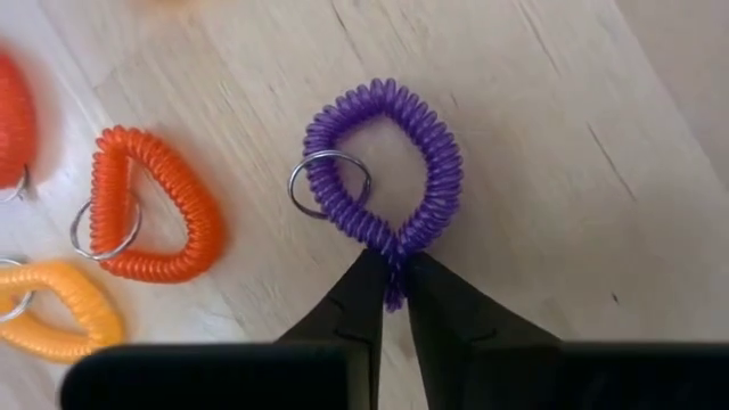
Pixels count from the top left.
Question: Tell me the distance from the camera to the spot at pixel (38, 374). [inches]
Answer: 5.3 inches

Question: So how far away from us is the spot at pixel (541, 154) in this picture? [inches]
Answer: 3.5 inches

Question: Along the viewing direction, how far away is the spot at pixel (329, 286)? [inches]
Answer: 4.1 inches

